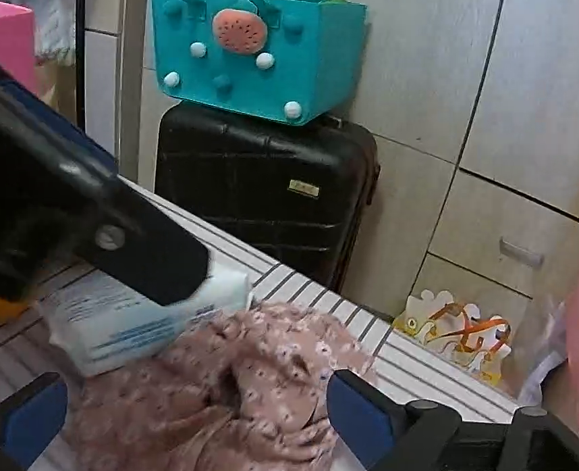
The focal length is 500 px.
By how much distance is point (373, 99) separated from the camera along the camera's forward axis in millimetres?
909

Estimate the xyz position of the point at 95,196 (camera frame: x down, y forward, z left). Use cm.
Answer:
(-0.6, 7.7, 3.1)

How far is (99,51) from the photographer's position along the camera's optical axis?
1240mm

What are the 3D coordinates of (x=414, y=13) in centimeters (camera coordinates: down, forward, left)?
(-38.6, 80.7, -23.1)

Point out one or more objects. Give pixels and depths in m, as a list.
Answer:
- crumpled pink floral cloth (221, 420): 0.161 m
- white tissue pack (133, 326): 0.179 m

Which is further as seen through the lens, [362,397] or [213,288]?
[213,288]

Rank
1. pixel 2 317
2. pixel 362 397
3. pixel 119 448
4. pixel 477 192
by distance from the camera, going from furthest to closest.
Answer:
pixel 477 192 → pixel 2 317 → pixel 119 448 → pixel 362 397

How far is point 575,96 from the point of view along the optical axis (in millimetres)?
748

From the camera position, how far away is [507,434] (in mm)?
83

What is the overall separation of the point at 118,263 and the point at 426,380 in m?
0.180

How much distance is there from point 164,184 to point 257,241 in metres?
0.197

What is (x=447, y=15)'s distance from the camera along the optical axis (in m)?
0.785

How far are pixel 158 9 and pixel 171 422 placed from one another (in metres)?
0.780

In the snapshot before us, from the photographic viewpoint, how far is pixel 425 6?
0.792 meters

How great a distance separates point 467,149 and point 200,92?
0.487 metres

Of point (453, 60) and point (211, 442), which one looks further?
point (453, 60)

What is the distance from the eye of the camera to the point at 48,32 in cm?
115.8

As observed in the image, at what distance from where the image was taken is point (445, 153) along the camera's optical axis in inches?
35.32
